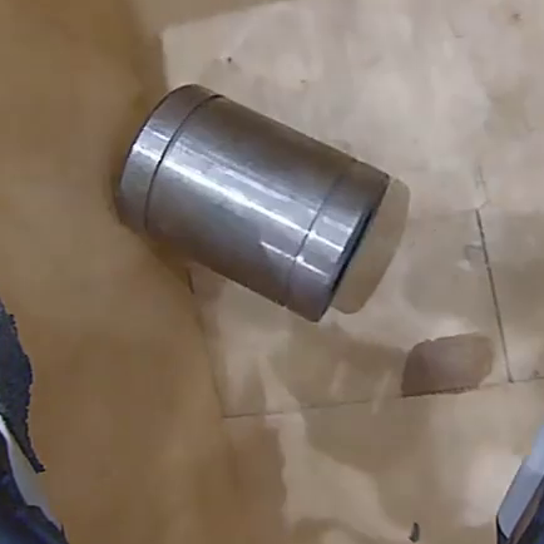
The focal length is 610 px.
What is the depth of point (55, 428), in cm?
15.2
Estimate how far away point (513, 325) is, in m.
0.202
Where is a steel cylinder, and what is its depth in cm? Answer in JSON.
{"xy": [255, 204], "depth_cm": 17.1}
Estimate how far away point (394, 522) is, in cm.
22.1
